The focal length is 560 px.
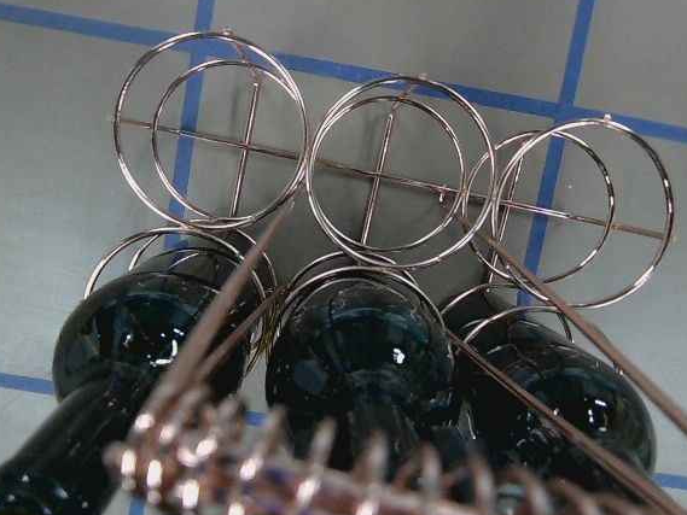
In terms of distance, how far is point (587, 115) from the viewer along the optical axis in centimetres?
36.2

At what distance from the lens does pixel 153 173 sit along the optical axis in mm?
361

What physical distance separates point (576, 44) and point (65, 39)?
1.059 feet

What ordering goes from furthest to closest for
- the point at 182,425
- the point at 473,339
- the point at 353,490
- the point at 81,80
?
the point at 81,80
the point at 473,339
the point at 182,425
the point at 353,490

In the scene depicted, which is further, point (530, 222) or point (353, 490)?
point (530, 222)

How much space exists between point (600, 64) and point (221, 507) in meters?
0.351

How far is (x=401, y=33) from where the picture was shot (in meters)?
0.351

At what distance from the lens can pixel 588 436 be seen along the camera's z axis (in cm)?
19.6

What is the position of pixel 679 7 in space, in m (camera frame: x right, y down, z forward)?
(0.214, -0.160, 0.354)

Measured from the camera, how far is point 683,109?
0.364 meters

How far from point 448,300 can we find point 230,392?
0.583 ft

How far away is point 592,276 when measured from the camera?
0.379m

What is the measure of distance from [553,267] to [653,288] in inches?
2.82

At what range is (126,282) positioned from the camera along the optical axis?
0.226m

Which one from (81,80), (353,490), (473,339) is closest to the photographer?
(353,490)

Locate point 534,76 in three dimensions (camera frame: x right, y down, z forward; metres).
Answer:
(0.122, -0.116, 0.358)

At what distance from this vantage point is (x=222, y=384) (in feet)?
0.753

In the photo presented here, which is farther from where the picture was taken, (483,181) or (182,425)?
(483,181)

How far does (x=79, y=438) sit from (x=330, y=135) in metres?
0.252

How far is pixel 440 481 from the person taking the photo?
0.129 m

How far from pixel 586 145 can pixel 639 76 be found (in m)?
0.055

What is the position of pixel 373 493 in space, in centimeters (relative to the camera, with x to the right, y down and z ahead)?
(0.7, 5.2, 12.3)
